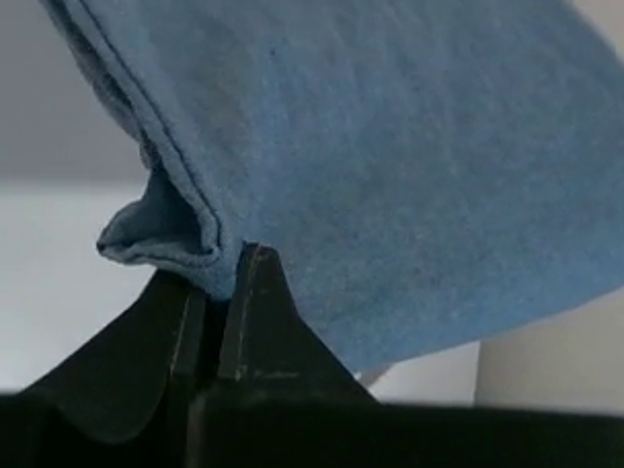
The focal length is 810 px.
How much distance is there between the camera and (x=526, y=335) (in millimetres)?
1025

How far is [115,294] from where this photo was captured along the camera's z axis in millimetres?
493

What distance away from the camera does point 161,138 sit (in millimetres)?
145

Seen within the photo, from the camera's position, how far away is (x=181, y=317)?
0.105 meters

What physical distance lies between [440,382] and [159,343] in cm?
84.5

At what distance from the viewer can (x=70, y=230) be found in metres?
0.456

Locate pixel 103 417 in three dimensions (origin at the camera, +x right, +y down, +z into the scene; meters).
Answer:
(-0.018, 0.016, 0.072)

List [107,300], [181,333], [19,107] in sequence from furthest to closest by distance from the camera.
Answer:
[107,300] → [19,107] → [181,333]

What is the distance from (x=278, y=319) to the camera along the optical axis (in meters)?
0.106

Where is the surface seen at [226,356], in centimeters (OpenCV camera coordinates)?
(-1.0, 1.4, 9.3)

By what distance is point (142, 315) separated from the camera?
10.5 cm

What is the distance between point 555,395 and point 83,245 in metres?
0.714

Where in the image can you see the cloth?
(317, 83)

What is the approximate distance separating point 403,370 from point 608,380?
11.44 inches

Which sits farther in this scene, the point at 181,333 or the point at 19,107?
the point at 19,107

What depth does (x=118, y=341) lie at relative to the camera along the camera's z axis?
9.6cm

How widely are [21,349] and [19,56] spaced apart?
6.38 inches

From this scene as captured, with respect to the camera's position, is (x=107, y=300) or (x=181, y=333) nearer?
(x=181, y=333)
